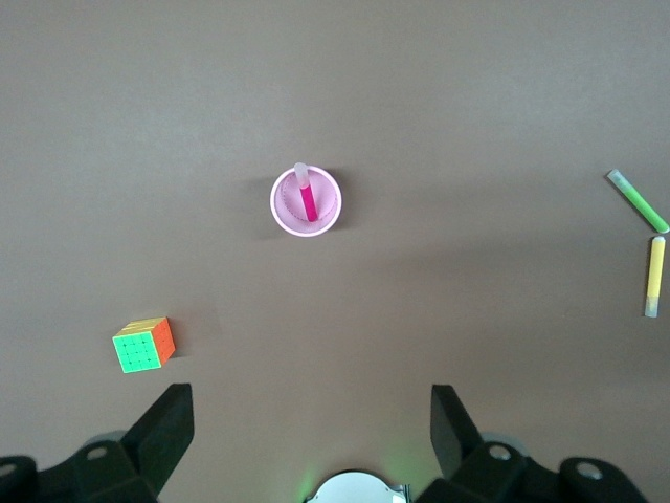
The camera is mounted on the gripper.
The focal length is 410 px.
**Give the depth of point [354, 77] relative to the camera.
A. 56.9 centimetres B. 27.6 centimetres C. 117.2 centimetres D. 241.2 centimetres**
A

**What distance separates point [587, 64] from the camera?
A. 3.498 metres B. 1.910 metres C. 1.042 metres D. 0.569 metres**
D

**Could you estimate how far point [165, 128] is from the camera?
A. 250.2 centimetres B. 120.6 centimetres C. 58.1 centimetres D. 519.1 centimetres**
C

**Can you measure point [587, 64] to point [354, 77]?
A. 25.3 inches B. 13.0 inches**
B

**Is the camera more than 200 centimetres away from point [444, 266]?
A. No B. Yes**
A

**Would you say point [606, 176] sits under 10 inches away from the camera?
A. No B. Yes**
A

